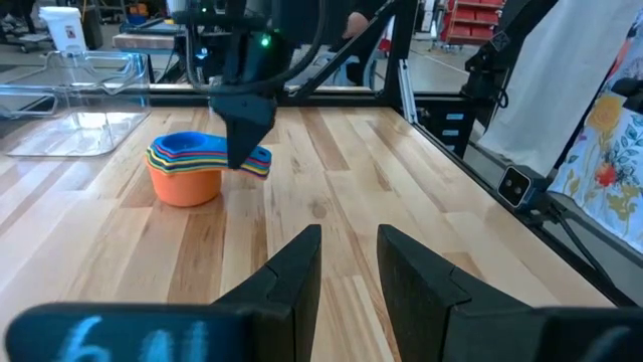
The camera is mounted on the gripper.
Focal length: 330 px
<question>Relative to the TCP, is the orange cup at [184, 189] off to the right?
(A) No
(B) Yes</question>
<answer>(A) No</answer>
<question>How far does the hand have to reach forward to get level with the orange cup at [184, 189]?
(A) 0.143 m
(B) 0.251 m</question>
<answer>(B) 0.251 m</answer>
